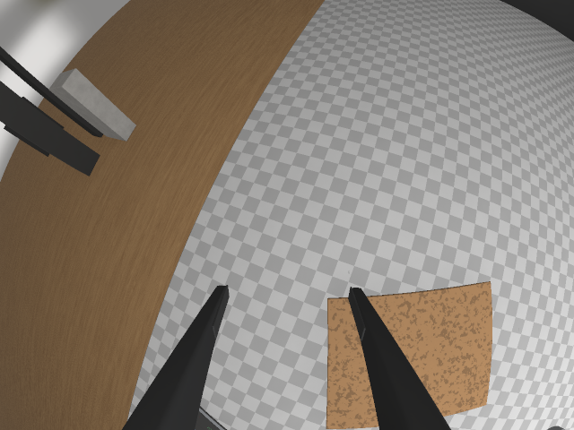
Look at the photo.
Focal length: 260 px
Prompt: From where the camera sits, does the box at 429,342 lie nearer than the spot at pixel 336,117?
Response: yep

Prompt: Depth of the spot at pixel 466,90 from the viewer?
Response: Estimated at 28.2 cm.

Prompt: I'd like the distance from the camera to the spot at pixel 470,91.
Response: Somewhere near 28.0 cm.

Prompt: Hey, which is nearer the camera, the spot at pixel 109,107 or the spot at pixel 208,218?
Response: The nearer one is the spot at pixel 208,218.

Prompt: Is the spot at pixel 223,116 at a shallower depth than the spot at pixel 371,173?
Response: nope

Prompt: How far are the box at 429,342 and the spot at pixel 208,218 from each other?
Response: 26.9 cm

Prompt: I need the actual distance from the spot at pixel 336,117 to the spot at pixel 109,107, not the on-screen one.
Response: My estimate is 140.0 cm.

